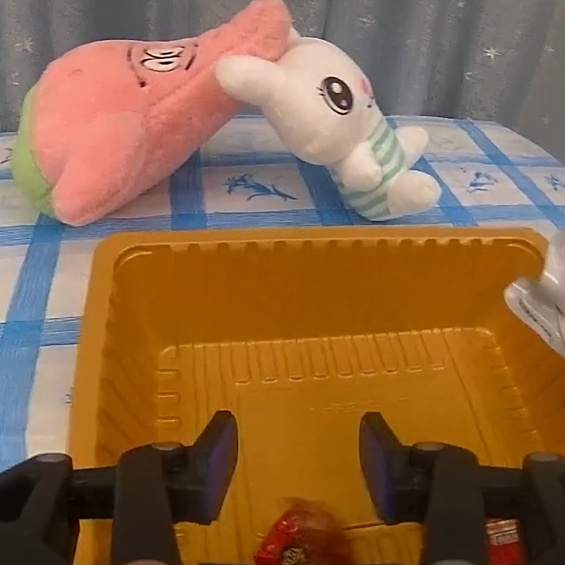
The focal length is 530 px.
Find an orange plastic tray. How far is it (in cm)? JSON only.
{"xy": [297, 330], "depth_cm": 31.5}
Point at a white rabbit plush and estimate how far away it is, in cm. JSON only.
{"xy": [316, 98], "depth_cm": 33.9}
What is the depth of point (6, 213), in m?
0.394
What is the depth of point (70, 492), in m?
0.085
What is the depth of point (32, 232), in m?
0.378
